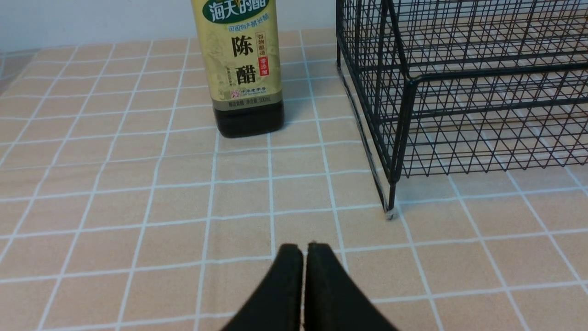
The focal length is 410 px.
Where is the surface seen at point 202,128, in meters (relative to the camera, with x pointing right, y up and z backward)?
(-0.089, 0.040, -0.396)

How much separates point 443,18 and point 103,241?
469mm

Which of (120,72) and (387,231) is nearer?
(387,231)

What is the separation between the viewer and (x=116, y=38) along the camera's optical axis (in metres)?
0.544

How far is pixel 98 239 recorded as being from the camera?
299mm

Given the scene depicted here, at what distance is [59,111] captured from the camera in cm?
43.1

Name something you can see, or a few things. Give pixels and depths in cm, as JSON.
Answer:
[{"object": "desk", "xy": [138, 206], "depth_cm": 32.1}]

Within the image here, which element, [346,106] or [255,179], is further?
[346,106]

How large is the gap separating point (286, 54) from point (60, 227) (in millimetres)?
312

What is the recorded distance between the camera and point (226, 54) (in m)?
0.321

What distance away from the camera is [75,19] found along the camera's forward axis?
0.522 meters

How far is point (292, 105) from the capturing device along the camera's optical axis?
1.370ft

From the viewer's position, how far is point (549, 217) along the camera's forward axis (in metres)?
0.298

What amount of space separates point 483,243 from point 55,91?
1.481 feet

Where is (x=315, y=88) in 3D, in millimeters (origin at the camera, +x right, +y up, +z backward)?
(21, 87, -441)

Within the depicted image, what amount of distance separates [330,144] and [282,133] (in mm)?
48

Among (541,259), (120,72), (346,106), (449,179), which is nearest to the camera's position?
(541,259)

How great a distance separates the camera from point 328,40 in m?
0.524
